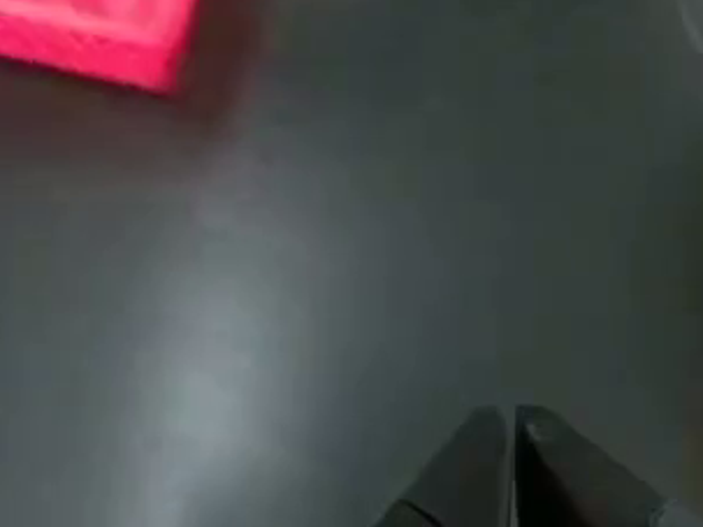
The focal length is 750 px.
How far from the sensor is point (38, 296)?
259mm

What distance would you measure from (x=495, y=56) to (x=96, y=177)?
148 mm

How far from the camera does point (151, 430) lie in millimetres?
248

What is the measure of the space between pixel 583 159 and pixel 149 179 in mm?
154

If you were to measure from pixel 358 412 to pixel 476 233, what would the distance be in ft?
0.247

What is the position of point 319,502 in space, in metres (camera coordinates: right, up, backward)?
(-0.010, -0.077, -0.242)

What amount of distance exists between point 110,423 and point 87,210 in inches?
2.80

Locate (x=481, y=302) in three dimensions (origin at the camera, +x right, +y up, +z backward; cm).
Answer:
(4.6, -1.4, -26.1)

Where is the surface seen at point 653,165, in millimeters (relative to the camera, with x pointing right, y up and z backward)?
(114, 37, -277)

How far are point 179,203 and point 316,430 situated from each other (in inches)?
3.53

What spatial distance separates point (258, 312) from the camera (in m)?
0.259

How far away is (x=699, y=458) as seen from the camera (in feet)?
0.812

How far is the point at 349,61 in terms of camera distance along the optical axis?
11.20 inches

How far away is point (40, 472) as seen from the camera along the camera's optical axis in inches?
9.61

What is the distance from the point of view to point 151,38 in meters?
0.233

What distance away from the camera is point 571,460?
0.269ft

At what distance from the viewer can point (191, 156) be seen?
27.3 cm

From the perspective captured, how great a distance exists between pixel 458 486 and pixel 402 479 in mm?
174
